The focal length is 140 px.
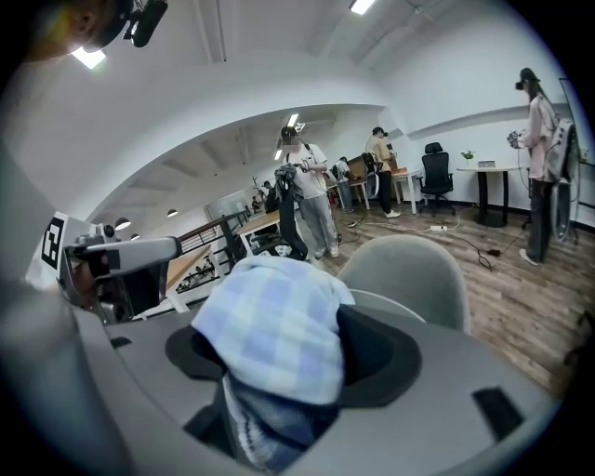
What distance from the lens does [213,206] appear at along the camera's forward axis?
6.116 metres

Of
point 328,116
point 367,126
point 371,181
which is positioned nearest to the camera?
point 371,181

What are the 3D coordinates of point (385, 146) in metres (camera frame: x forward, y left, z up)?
(1.880, -1.579, 1.547)

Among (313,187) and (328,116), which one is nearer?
(313,187)

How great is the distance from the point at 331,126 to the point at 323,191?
11.088 ft

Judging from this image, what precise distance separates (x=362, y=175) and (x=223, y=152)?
451.6 cm

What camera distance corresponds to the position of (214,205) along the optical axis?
6.135m

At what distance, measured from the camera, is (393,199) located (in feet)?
9.470

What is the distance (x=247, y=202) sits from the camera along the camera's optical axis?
6.428 meters

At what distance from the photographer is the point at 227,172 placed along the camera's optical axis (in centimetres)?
563.4

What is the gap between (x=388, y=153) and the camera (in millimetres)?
1870

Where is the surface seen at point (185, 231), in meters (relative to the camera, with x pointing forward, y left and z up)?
(5.992, 5.284, 0.324)

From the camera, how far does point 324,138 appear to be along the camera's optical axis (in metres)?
3.940

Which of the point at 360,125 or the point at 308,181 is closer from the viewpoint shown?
the point at 308,181

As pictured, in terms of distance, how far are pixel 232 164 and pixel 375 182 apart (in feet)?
19.010

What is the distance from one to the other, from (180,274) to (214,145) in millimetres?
4237

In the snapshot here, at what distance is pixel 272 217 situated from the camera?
2.033 meters

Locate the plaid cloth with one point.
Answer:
[274, 320]
